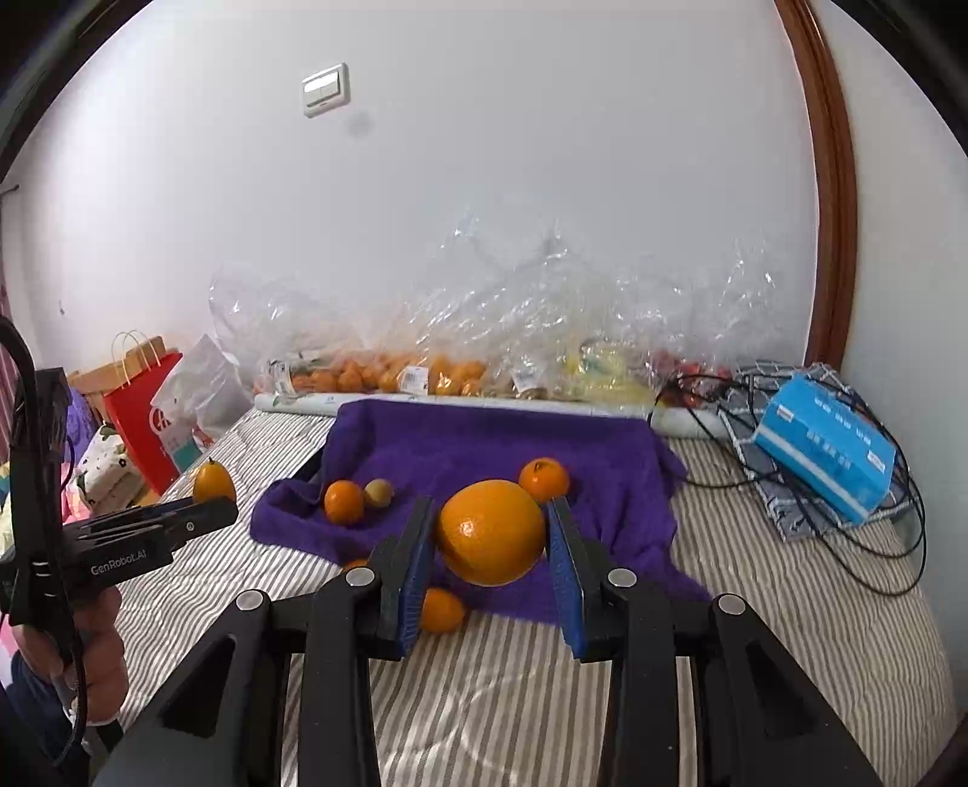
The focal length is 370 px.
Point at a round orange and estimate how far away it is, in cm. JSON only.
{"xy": [492, 525], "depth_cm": 10.2}
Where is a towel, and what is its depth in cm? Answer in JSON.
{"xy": [428, 449], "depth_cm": 40.5}
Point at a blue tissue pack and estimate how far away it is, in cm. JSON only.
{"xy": [808, 430], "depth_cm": 24.5}
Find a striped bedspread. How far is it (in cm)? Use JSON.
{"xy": [492, 703], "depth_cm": 17.5}
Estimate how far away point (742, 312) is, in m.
0.399
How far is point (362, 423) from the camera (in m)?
0.418
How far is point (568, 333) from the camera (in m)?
0.455
